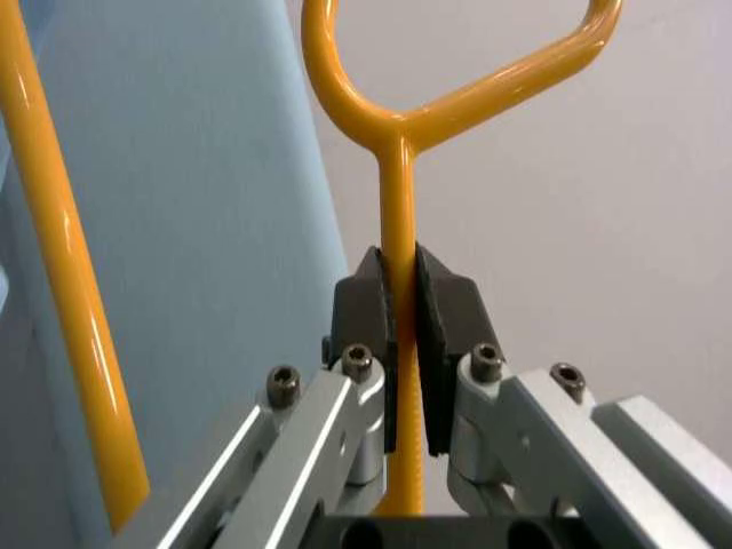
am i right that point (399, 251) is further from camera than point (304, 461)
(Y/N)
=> Y
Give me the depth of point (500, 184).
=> roughly 61.2 centimeters
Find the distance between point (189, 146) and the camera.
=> roughly 48.4 centimeters
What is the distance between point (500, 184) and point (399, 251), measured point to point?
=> roughly 54.3 centimeters
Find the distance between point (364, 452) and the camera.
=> roughly 8.8 centimeters
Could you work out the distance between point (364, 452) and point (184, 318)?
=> roughly 43.7 centimeters
